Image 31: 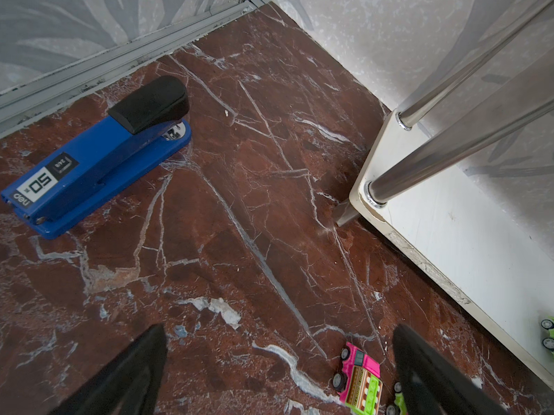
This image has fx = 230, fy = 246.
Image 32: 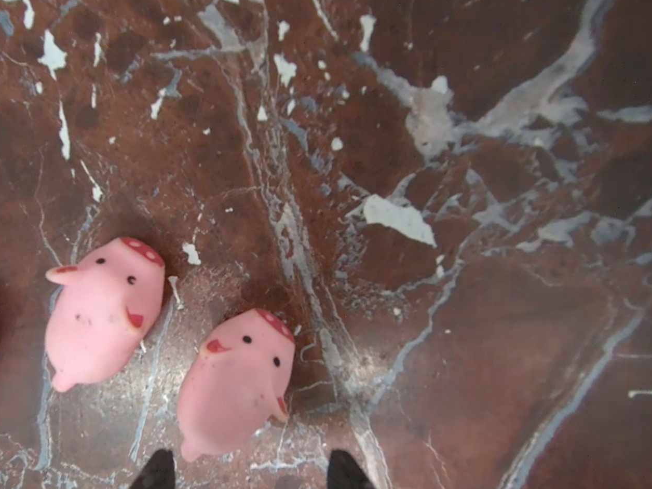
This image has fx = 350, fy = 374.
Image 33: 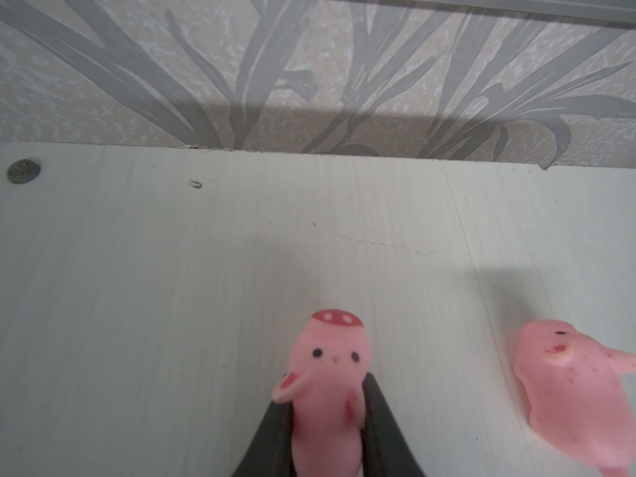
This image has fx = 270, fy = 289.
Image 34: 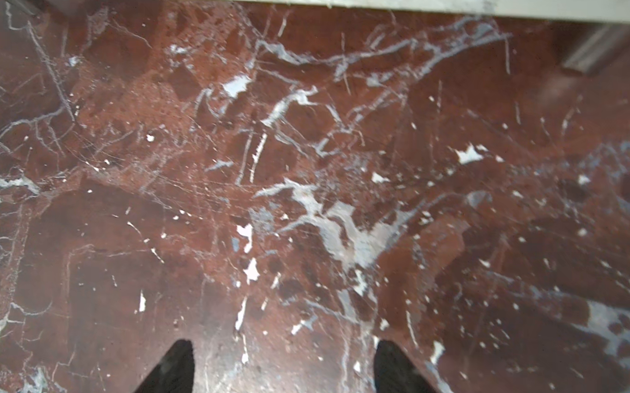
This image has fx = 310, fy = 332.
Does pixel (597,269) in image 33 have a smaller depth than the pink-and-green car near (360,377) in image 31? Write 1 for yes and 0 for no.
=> 1
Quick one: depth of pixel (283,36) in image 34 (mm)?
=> 220
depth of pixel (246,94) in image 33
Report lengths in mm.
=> 319
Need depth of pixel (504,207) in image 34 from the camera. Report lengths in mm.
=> 178
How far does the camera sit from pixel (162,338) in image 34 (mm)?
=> 201
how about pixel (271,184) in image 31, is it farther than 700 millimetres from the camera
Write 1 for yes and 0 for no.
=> 0
